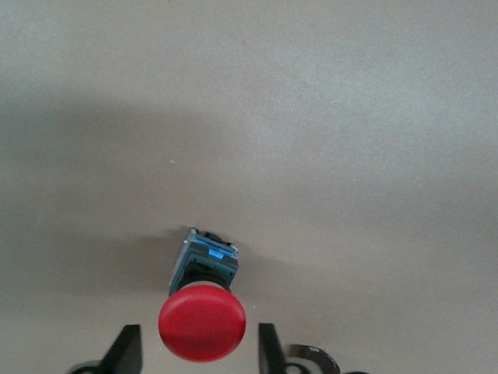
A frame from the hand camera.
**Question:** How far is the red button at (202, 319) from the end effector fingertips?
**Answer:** approx. 2.3 cm

